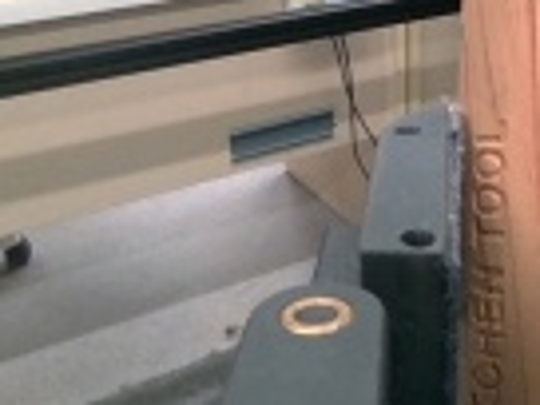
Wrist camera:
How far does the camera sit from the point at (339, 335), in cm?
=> approximately 7.0cm
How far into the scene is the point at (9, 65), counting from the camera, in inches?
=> approximately 41.3in
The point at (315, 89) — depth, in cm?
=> approximately 159.2cm
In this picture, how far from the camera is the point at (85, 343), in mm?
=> approximately 1734mm
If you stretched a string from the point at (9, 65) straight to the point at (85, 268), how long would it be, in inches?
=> approximately 37.7in
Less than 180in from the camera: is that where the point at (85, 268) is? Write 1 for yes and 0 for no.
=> 1
